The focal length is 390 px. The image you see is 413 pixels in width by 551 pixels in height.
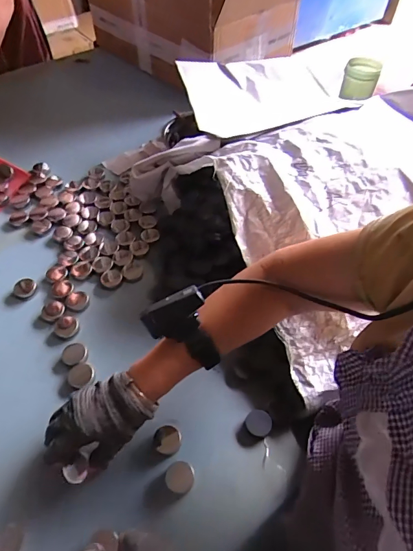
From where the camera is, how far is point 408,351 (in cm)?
27.2

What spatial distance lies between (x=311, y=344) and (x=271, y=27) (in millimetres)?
819

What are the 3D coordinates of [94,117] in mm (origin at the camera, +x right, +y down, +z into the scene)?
(-348, -490, 1221)

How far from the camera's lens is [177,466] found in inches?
18.74

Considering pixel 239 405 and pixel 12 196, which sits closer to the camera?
pixel 239 405

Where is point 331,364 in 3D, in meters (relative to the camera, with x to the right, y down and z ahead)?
(0.163, 0.117, 0.517)

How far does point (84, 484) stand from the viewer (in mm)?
455

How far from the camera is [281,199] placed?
561mm

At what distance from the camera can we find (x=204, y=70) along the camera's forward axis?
0.818m

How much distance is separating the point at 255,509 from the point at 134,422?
6.71 inches

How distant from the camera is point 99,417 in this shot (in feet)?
1.405

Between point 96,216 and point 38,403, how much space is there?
358 millimetres

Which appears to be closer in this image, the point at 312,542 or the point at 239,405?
the point at 312,542

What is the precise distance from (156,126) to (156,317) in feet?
2.231

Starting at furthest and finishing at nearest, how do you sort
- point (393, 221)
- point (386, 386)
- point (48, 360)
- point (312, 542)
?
1. point (48, 360)
2. point (312, 542)
3. point (393, 221)
4. point (386, 386)

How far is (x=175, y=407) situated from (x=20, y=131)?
0.969 metres

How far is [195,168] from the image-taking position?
650 mm

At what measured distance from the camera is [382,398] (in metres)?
0.305

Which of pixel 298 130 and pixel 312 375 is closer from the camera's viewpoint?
pixel 312 375

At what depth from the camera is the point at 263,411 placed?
51.2cm

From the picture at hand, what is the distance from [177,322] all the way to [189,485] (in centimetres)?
19.9

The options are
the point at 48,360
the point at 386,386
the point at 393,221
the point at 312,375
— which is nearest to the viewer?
the point at 386,386

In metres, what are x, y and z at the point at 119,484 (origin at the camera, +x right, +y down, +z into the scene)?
(-0.101, 0.242, 0.457)
